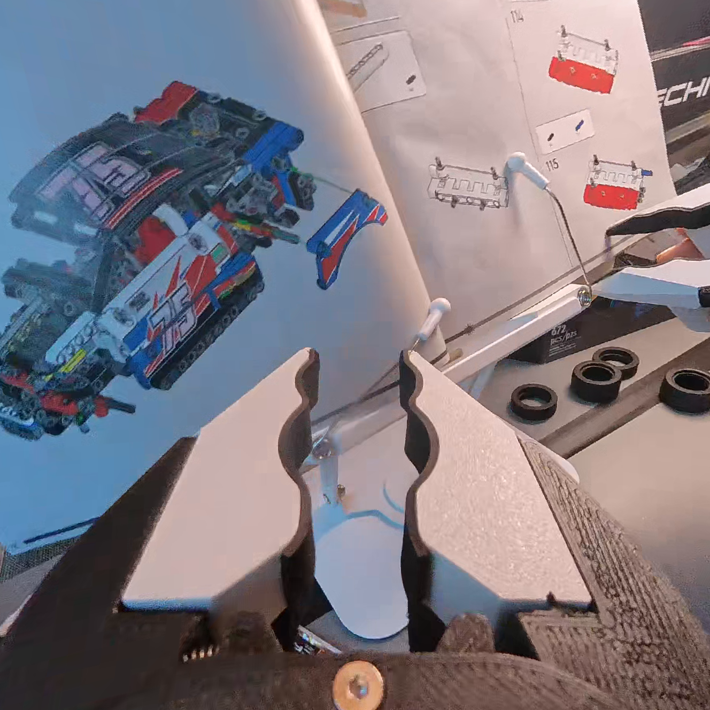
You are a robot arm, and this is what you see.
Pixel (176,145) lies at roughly 15.8 cm from the camera.
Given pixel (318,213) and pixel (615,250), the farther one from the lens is pixel (615,250).
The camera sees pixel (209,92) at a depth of 16.1 cm.
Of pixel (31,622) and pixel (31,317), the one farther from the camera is pixel (31,317).
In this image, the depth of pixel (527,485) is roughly 8.1 cm.
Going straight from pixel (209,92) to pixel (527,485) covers 16.4 cm.
